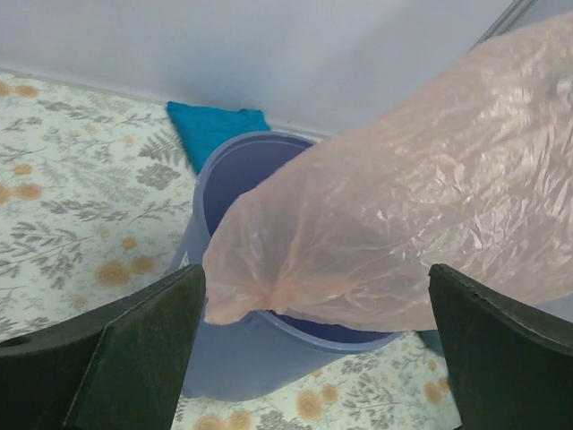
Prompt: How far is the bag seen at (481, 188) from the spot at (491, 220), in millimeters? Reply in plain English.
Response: The direct distance between the bag seen at (481, 188) and the spot at (491, 220) works out to 21 mm.

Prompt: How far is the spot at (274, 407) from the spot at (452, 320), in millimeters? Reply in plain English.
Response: The direct distance between the spot at (274, 407) and the spot at (452, 320) works out to 468 mm.

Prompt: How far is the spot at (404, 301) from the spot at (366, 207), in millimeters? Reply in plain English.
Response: The direct distance between the spot at (404, 301) and the spot at (366, 207) works out to 62 mm.

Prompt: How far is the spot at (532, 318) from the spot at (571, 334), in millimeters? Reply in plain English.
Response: The direct distance between the spot at (532, 318) and the spot at (571, 334) works out to 12 mm.

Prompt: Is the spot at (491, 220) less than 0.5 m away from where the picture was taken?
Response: Yes.

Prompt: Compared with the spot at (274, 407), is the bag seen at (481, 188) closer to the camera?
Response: Yes.

